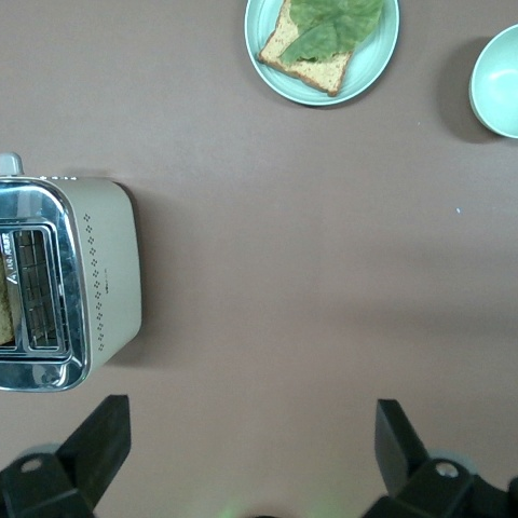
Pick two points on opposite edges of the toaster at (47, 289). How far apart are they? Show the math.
True size ≈ 25.2 cm
Edges: (34, 177), (59, 390)
Size in pixels = sqrt((59 - 34)^2 + (390 - 177)^2) = 214 px
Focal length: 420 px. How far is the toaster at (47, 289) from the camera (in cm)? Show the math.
Distance from the camera = focal length * true size / size in pixels = 420 * 25.2 / 214 = 49.5 cm
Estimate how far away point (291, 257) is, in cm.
62.0
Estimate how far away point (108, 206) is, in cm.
54.2
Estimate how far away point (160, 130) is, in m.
0.60
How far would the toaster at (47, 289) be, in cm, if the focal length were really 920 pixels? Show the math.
Distance from the camera = focal length * true size / size in pixels = 920 * 25.2 / 214 = 108.3 cm
